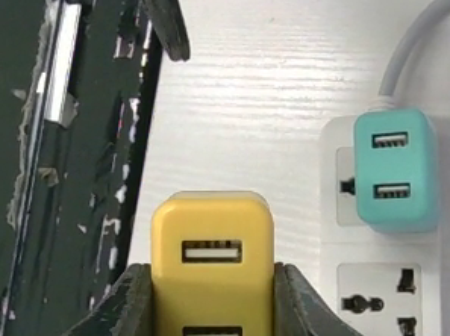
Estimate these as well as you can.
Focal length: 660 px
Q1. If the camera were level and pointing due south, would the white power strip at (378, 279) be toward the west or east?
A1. west

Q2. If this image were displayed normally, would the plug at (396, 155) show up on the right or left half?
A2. right

